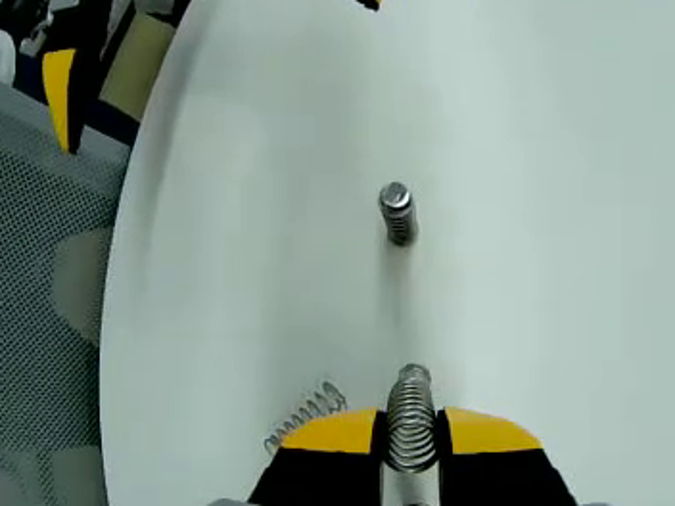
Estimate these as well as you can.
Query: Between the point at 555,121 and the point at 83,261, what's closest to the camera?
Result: The point at 555,121.
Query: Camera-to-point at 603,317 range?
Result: About 187 millimetres.
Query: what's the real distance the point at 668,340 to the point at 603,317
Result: About 49 millimetres.
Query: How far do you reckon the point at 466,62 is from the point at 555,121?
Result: About 72 millimetres.
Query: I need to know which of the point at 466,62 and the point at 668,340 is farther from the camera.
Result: The point at 466,62.
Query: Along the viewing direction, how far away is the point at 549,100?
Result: About 222 millimetres.
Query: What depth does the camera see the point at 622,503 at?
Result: About 158 millimetres.
